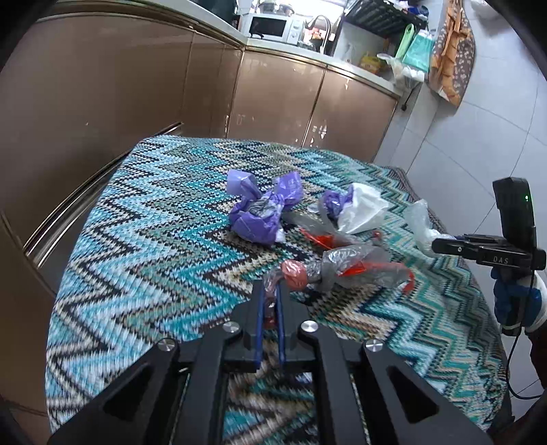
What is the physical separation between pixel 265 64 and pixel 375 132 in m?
0.73

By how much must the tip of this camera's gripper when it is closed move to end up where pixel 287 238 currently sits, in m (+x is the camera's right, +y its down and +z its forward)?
(0.018, -0.027, 0.082)

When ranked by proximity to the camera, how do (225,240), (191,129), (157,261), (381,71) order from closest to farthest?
1. (157,261)
2. (225,240)
3. (191,129)
4. (381,71)

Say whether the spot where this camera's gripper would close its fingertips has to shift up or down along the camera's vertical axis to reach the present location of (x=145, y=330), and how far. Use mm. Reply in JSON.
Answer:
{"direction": "down", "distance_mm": 33}

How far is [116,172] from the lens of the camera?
0.23m

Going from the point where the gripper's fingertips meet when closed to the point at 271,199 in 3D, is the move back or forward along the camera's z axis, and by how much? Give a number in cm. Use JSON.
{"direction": "forward", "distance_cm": 5.6}

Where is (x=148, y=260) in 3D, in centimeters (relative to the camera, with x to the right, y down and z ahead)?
(-10.1, 2.5, 15.1)

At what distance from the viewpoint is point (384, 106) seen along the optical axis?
911 mm

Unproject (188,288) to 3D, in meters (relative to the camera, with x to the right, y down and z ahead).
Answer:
(-0.062, 0.044, 0.146)

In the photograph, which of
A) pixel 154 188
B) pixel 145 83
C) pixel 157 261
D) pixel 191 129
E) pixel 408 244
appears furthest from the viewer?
pixel 191 129

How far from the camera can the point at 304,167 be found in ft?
1.14

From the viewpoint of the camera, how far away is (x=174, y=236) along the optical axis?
0.583 ft

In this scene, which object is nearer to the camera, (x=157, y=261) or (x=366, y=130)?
(x=157, y=261)

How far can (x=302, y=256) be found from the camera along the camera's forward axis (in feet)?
0.65

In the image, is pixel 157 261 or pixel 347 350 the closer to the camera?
pixel 347 350

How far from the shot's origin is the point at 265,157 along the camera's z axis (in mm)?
342

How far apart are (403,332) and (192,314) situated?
0.19 m

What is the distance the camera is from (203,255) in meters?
0.17

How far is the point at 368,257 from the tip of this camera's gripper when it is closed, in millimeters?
79

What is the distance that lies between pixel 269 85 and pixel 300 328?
1.19 m

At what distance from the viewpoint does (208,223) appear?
20.0cm

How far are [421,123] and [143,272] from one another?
1.24 metres

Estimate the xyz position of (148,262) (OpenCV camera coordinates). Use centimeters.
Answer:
(-10.0, 2.7, 15.0)

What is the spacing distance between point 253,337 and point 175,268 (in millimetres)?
108

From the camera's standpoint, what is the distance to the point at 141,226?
17.4 cm

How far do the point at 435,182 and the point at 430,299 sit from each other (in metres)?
0.85

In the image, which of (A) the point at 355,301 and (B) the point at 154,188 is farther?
(B) the point at 154,188
